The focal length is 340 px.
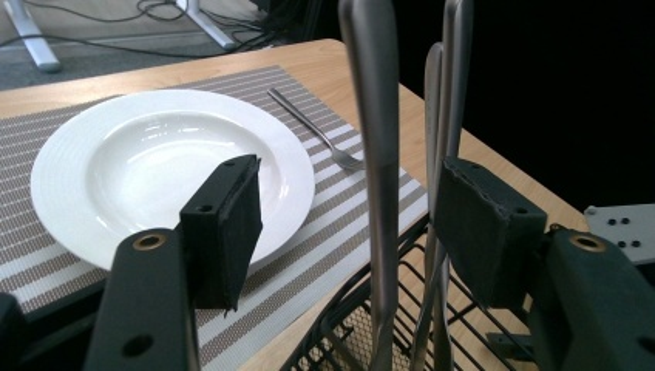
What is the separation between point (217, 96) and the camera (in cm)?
34.8

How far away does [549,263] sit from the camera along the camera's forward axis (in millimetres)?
71

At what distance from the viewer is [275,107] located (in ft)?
1.389

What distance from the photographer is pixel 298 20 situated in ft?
5.816

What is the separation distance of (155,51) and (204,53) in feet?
0.737

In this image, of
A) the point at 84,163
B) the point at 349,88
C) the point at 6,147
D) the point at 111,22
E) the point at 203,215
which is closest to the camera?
the point at 203,215

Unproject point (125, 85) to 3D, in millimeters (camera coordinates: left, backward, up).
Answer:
(228, -376, 113)

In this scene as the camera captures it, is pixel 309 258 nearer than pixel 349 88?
Yes

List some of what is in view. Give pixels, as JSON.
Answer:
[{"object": "tall steel utensil handle", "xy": [374, 116]}]

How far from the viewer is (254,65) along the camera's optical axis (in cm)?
47.8

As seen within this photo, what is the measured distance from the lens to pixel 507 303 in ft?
0.264

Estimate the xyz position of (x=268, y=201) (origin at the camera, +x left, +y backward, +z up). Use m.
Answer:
(0.052, -0.296, -0.014)

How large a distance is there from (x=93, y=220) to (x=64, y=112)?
0.537ft

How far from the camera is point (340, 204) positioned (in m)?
0.340

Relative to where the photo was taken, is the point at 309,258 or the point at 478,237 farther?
the point at 309,258

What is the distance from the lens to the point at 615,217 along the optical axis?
0.233 m

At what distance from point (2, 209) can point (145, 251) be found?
0.886 ft

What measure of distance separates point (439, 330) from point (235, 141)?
257 millimetres
